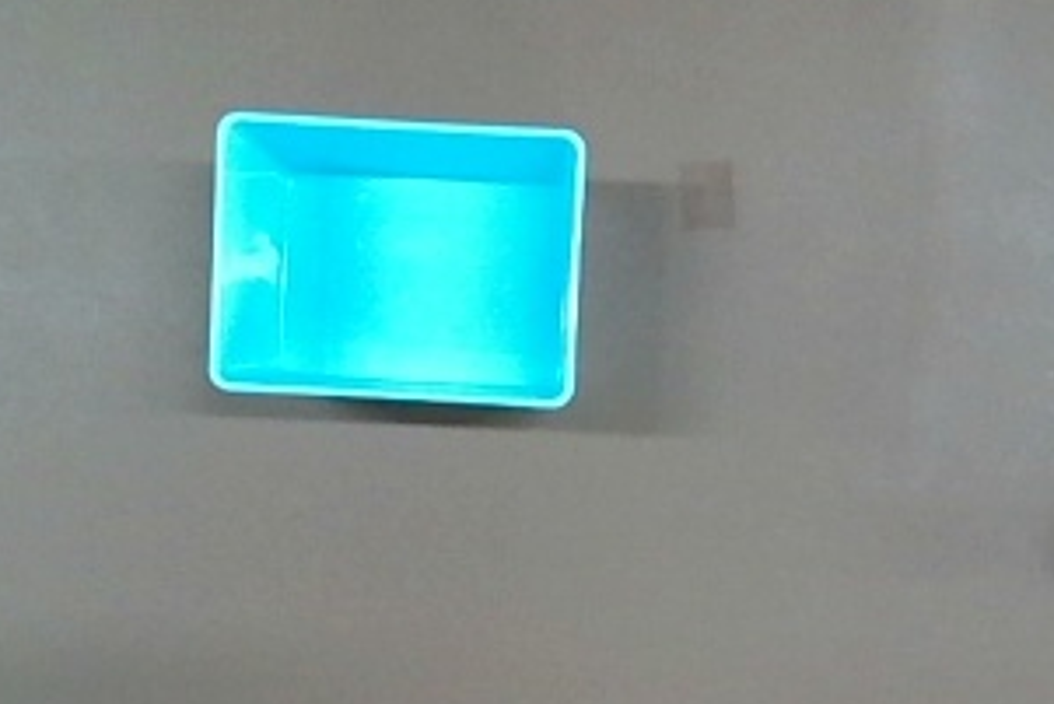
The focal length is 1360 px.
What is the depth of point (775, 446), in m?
0.604
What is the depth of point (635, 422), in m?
0.603
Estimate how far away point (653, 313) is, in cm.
60.0
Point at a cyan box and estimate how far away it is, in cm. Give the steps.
Pixel: (393, 257)
Opposite edges: (213, 252), (580, 271)
Apparent size = √((580 − 213)² + (271 − 252)²) = 367 px
Real size ≈ 15.1 cm
Depth = focal length × real size ÷ apparent size = 1360 × 15.1 ÷ 367 = 56.0 cm
